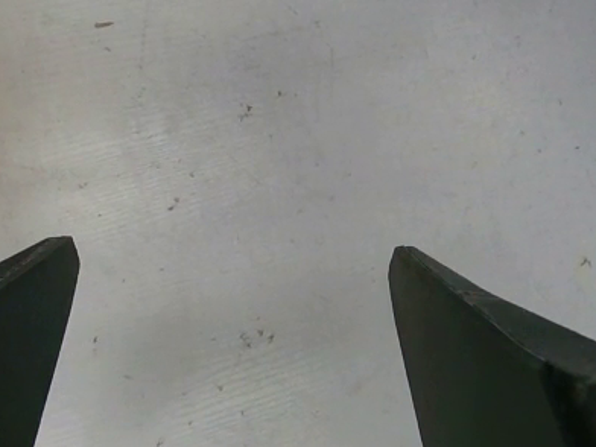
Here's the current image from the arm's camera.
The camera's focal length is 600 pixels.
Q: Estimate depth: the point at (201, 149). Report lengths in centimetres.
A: 39.6
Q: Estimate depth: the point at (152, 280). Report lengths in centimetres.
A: 38.9
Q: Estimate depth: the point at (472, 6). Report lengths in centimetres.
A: 43.2
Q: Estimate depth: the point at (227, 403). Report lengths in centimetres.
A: 39.5
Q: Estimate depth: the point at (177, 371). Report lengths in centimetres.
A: 39.0
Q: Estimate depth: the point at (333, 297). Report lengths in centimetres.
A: 41.0
